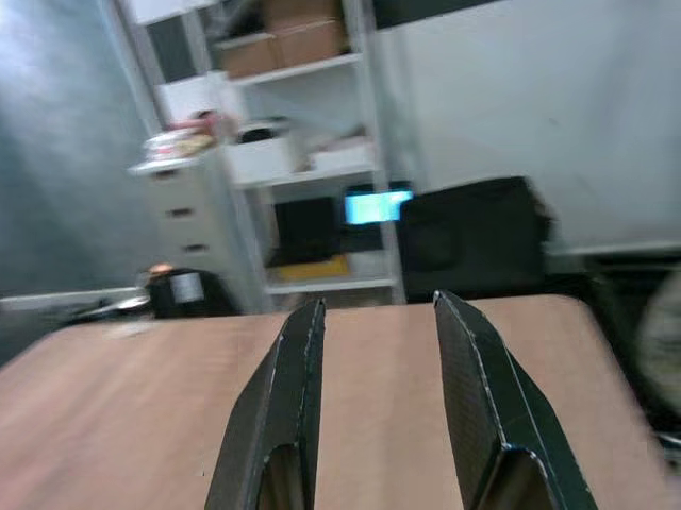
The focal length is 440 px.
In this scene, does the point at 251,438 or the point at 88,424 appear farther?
the point at 88,424

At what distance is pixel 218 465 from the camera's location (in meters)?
0.064

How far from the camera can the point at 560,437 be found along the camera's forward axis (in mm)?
62

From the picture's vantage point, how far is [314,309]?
0.095 meters

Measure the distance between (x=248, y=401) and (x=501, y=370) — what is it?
0.041 metres

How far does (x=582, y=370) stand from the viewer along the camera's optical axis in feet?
1.168

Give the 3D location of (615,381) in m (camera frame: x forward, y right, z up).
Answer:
(0.341, 0.215, -0.102)

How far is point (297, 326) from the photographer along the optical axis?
0.084 m

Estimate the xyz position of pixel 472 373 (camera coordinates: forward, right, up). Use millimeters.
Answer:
(73, 22, -20)

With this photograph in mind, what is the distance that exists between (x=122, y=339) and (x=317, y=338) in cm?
62.8

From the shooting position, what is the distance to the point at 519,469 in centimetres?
6.0

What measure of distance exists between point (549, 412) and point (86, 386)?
595mm

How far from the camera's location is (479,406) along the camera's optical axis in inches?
2.70

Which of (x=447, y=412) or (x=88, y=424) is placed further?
(x=88, y=424)

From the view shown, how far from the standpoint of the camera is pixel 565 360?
1.209 feet

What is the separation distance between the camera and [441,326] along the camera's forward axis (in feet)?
0.269

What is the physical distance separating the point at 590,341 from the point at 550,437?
37.7 cm

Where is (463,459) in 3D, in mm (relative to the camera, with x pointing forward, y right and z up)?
(74, 21, -35)

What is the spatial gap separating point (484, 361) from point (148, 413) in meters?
0.464
